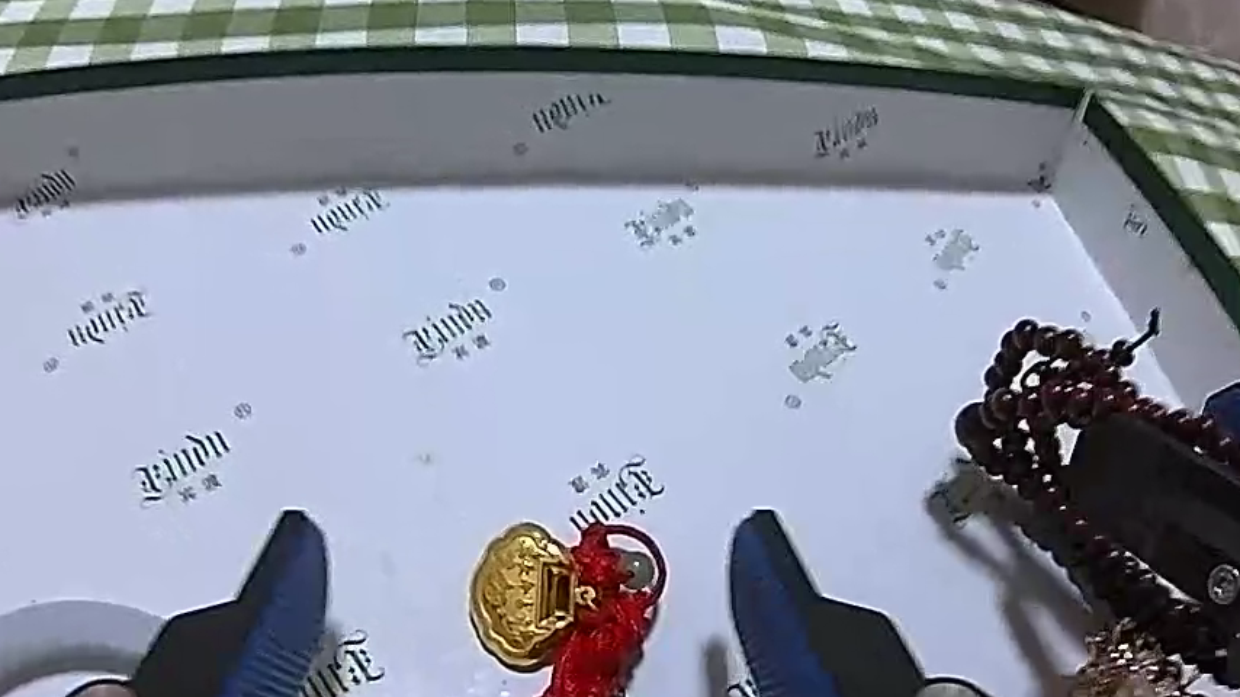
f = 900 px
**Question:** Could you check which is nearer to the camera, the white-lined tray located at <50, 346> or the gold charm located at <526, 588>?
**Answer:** The gold charm is closer.

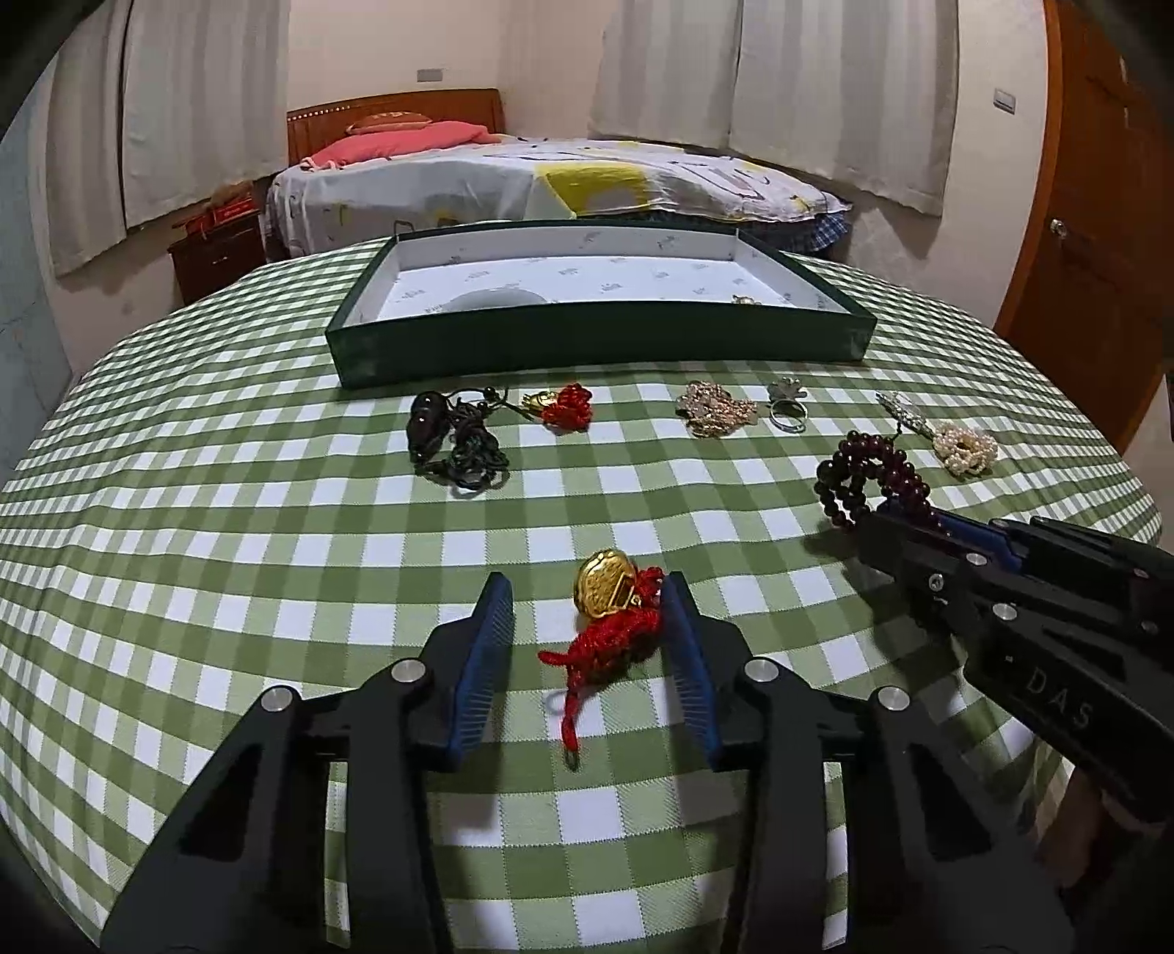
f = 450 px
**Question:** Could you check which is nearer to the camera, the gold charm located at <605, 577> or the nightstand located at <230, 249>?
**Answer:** The gold charm is closer.

